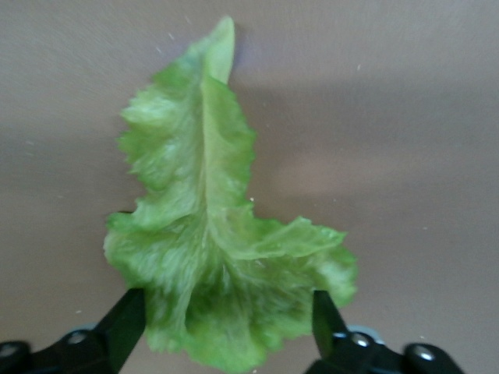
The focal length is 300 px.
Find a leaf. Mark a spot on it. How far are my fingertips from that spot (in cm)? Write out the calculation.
Where the fingertips would meet: at (231, 298), depth ~ 16.4 cm
Leaf: at (210, 234), depth ~ 14.0 cm
Forward = object depth - fingertip depth = 14.0 - 16.4 = -2.4 cm
Right of the fingertips ~ -0.8 cm
Down from the fingertips ~ -3.9 cm
Total distance = sqrt(forward**2 + right**2 + down**2) = sqrt((-2.4)**2 + (-0.8)**2 + (-3.9)**2) = 4.6 cm
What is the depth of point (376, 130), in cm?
13.8
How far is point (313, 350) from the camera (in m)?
0.18
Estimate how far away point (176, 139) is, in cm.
12.7
